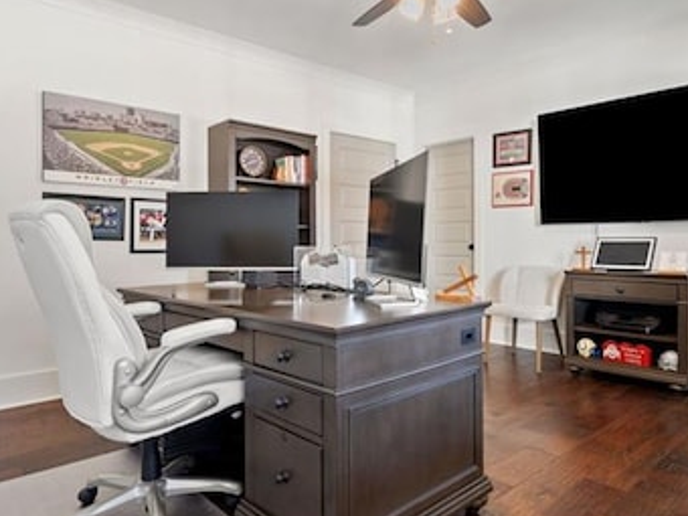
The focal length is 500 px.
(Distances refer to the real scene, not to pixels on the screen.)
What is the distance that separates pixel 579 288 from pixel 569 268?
0.50 m

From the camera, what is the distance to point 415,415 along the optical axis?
165 cm

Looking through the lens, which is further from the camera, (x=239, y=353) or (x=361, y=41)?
(x=361, y=41)

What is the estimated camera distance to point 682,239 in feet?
11.7

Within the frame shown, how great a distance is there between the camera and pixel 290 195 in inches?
99.0

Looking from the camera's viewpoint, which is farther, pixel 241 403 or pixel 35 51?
pixel 35 51

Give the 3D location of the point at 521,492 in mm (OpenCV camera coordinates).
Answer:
(726, 945, 2022)

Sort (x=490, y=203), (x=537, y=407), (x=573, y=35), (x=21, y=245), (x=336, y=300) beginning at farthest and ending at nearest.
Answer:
(x=490, y=203) > (x=573, y=35) > (x=537, y=407) > (x=336, y=300) > (x=21, y=245)

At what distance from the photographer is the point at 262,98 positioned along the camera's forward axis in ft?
14.5

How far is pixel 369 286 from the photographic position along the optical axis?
7.07 ft

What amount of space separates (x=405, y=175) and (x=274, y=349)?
0.82 m

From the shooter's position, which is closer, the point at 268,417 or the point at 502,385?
the point at 268,417

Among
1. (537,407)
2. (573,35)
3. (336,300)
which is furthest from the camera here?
(573,35)

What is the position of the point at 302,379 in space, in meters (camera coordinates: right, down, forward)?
(-0.11, 0.36, 1.54)

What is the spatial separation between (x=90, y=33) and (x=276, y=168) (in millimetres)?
1644

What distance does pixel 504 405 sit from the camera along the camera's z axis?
3.04 m

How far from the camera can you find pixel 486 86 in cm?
477

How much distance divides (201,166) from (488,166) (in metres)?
2.66

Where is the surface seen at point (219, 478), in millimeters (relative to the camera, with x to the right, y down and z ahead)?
(-480, 872, 2088)

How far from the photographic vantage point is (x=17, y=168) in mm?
3296

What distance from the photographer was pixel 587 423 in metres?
2.70

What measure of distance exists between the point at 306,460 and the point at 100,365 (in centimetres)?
68

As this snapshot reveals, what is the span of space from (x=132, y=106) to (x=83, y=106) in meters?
0.32
